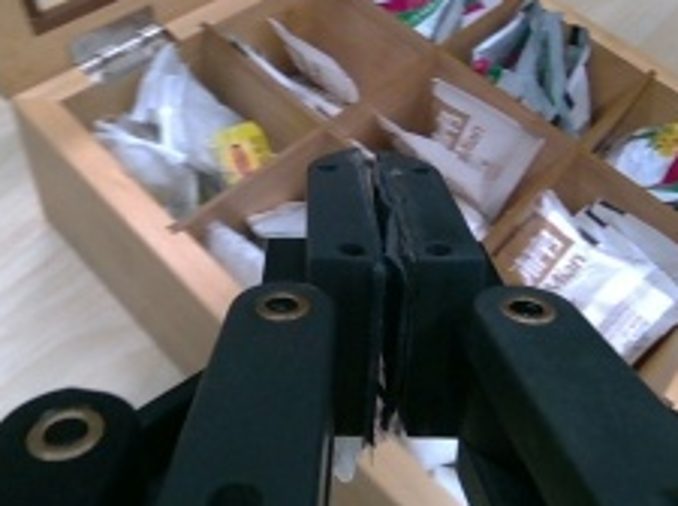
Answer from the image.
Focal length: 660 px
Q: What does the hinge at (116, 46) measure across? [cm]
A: Looks like 1.9 centimetres.
